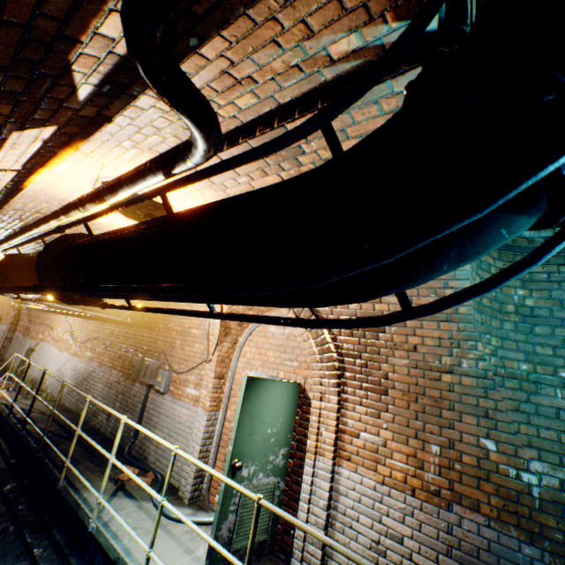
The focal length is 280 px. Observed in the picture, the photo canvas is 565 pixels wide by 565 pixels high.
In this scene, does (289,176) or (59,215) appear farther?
(59,215)

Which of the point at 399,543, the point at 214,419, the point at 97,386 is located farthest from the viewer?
the point at 97,386

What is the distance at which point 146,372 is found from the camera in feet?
19.2

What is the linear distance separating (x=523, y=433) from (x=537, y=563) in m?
0.99

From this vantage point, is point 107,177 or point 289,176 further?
point 107,177

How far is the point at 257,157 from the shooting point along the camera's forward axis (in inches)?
38.6

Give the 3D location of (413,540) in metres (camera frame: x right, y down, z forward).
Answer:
(1.31, 2.57, 2.82)

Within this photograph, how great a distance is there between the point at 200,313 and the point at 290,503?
137 inches

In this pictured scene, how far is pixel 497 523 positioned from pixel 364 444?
1.27 metres

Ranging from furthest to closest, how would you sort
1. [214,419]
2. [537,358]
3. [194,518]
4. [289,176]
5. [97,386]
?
[97,386], [214,419], [194,518], [537,358], [289,176]

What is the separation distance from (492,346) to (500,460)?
1025 millimetres

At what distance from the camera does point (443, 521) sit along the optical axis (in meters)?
2.73

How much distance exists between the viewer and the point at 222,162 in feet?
3.51

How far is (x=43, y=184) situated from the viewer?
303cm

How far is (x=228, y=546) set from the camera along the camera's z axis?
3.20m

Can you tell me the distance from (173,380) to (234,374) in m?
1.57

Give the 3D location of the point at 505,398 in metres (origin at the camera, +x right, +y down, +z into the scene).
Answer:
(2.08, 1.09, 2.64)

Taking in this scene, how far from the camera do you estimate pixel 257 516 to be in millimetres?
2371

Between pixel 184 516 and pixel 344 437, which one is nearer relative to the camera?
pixel 184 516

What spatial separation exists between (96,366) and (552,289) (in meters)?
9.55

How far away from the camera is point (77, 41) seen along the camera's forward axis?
1147 mm

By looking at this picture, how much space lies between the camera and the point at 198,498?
4.53 metres

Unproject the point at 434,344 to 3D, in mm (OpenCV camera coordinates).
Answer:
(1578, 645, 2928)
